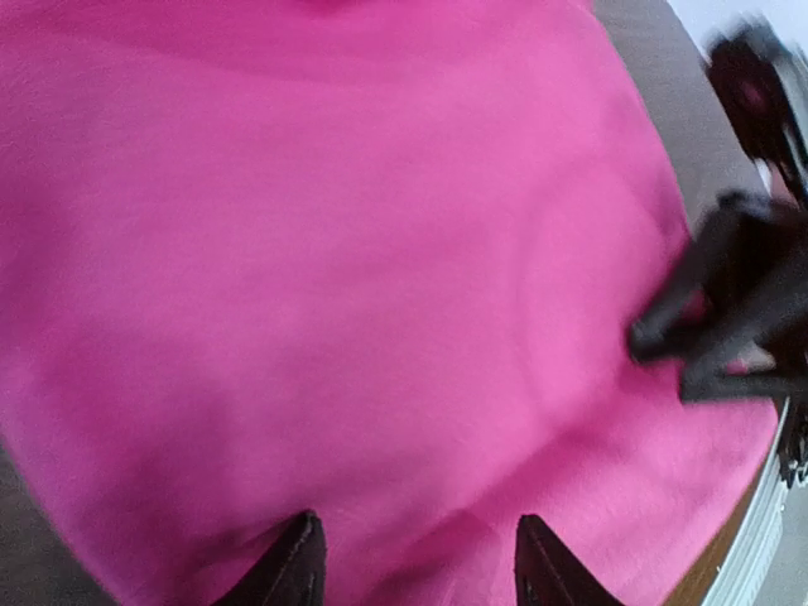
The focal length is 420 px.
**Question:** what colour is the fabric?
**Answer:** bright pink

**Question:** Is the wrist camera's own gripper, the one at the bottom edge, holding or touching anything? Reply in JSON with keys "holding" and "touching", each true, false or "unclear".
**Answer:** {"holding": false, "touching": "unclear"}

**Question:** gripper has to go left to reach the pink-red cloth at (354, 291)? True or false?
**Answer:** True

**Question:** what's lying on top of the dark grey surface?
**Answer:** a cloth

